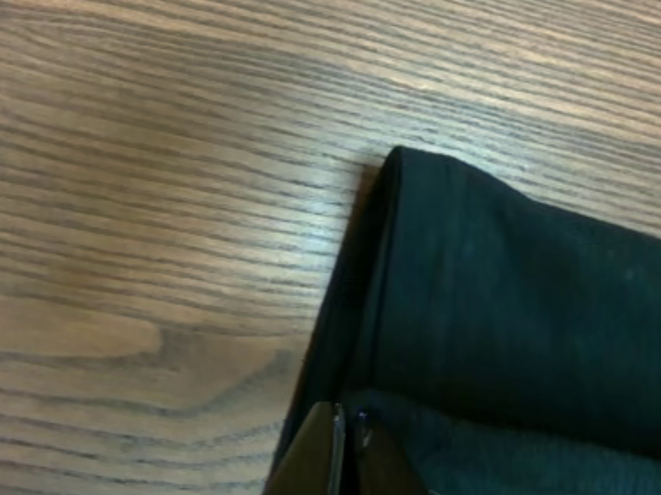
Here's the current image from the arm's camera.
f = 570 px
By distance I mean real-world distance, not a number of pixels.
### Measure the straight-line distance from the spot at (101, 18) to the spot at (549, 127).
14.6 centimetres.

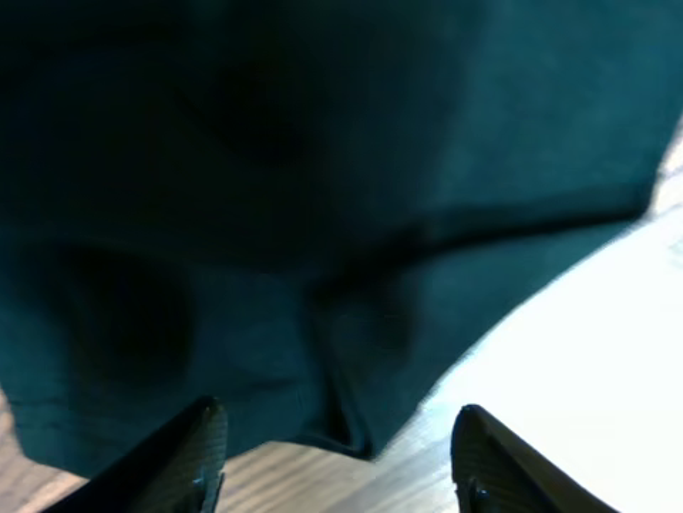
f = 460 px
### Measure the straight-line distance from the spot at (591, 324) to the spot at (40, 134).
14.9 centimetres.

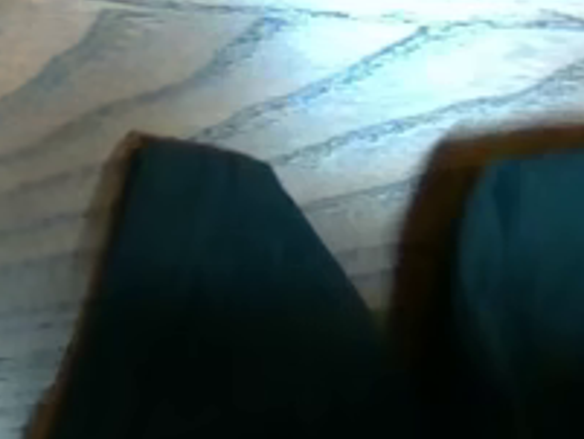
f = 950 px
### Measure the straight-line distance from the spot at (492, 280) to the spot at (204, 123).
7.4 centimetres.

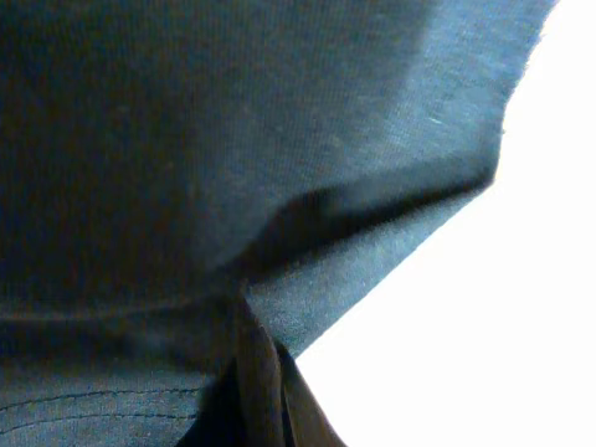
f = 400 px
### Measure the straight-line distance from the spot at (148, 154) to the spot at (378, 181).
5.1 centimetres.

